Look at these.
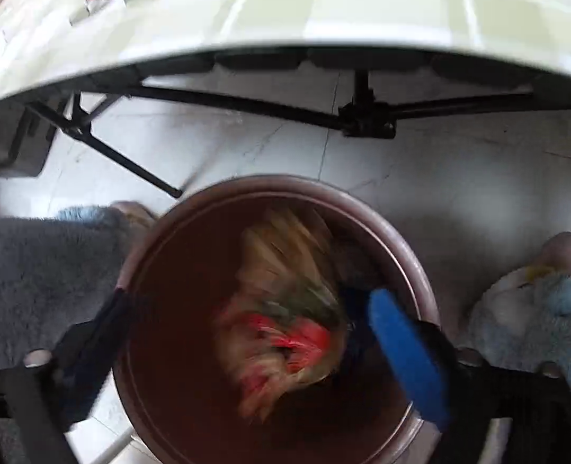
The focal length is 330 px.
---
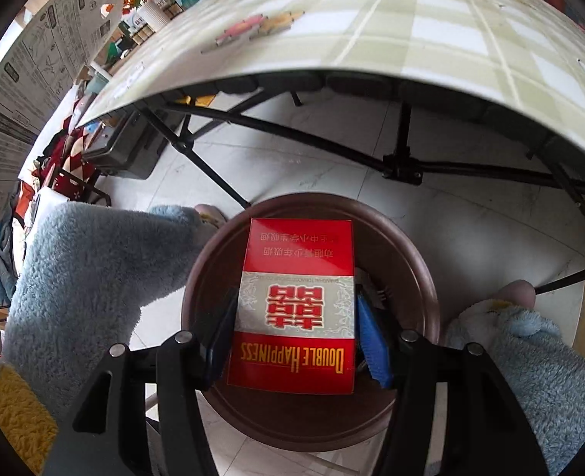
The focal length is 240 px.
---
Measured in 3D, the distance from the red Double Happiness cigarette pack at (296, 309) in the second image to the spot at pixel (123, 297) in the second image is 27.5 cm.
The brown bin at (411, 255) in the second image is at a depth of 18.6 cm.
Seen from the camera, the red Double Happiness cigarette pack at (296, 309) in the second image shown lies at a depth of 10.0 cm.
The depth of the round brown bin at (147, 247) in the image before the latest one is 25.8 cm.
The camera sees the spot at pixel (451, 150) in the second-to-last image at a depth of 53.3 cm.
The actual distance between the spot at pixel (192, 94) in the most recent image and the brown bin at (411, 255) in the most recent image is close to 20.4 cm.
